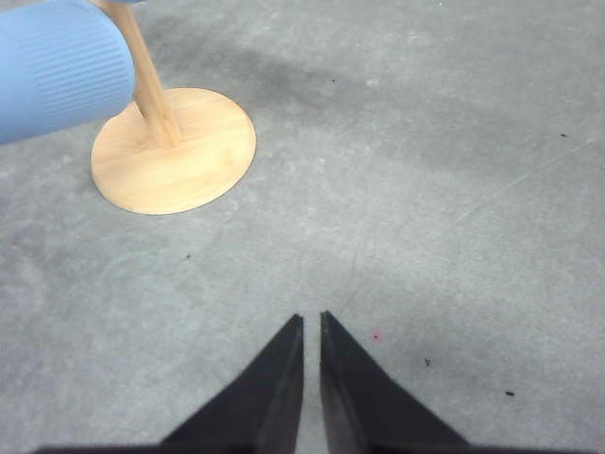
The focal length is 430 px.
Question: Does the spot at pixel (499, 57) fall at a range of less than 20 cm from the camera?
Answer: no

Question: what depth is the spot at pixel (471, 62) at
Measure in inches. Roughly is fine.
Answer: 18 in.

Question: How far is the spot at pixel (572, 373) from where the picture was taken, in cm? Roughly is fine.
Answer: The camera is 28 cm from the spot at pixel (572, 373).

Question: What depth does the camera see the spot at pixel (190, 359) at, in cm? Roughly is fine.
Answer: Somewhere near 30 cm.

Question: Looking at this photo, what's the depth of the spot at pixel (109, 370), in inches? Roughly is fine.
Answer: Roughly 12 in.

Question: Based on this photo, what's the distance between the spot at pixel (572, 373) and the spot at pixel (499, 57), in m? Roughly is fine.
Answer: Close to 0.33 m.

